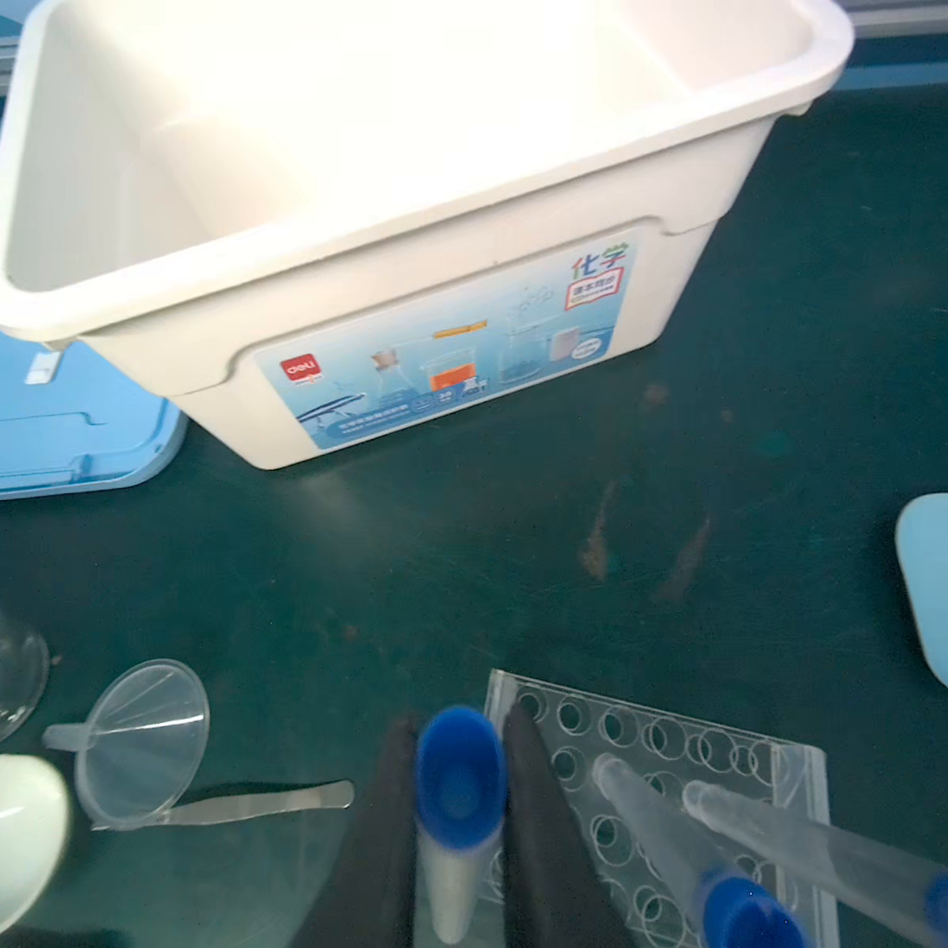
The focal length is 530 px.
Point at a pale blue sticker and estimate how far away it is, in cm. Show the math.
Pixel: (435, 353)
Edges: (285, 403), (626, 290)
Span in pixels = √((626 - 285)² + (403 - 290)²) = 359 px
Real span ≈ 18.1 cm
Distance from the camera = focal length × real span / span in pixels = 530 × 18.1 / 359 = 26.7 cm
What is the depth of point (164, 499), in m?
0.33
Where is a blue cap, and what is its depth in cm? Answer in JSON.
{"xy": [461, 758], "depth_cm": 7.8}
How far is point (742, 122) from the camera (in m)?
0.20
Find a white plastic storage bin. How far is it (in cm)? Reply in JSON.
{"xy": [351, 212], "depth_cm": 17.7}
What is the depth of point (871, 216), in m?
0.37
